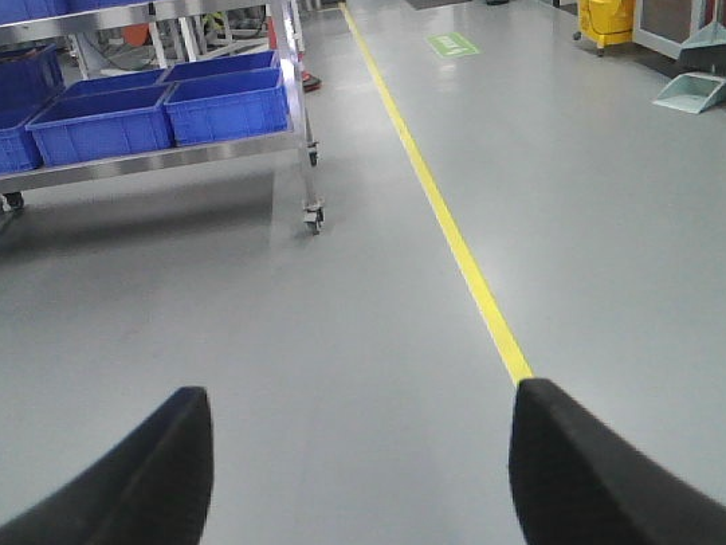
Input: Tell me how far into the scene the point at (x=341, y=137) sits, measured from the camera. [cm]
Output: 334.5 centimetres
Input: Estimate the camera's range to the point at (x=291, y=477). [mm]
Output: 1457 millimetres
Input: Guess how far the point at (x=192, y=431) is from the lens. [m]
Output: 0.105 metres
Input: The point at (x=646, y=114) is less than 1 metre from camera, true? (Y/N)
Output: N
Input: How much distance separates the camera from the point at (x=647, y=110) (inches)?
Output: 121.6 inches
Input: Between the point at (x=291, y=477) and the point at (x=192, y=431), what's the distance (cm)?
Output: 142.2 centimetres
